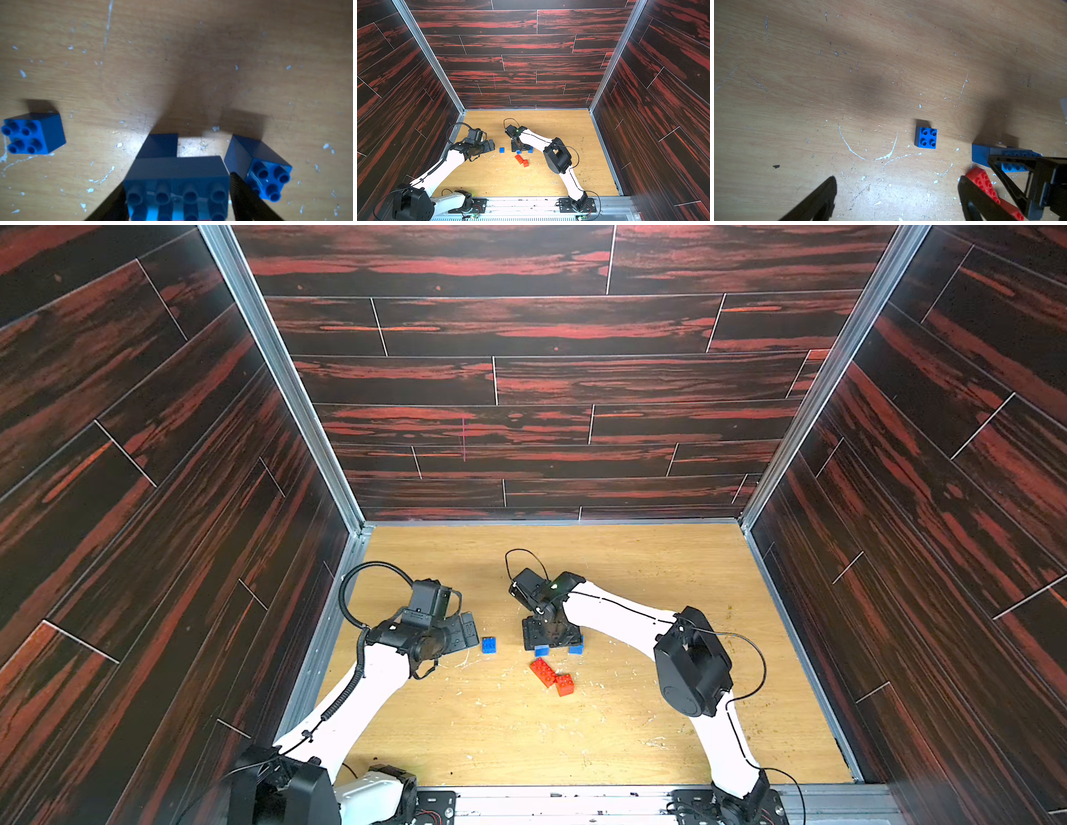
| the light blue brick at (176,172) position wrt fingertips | left by 0.2 centimeters / up by 2.9 centimeters / back by 1.7 centimeters |
